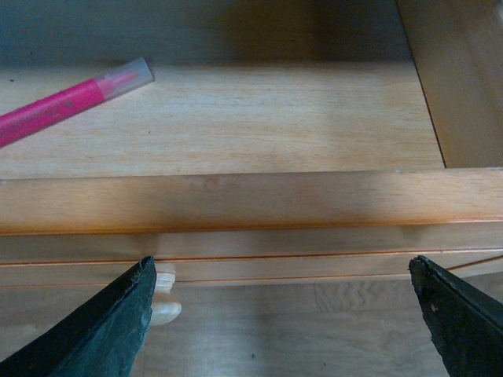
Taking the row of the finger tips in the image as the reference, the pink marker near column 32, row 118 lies above it.
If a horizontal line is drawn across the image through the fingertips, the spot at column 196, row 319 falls below it.
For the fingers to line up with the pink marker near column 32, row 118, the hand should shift 0.141 m left.
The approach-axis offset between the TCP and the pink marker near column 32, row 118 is 0.109 m.
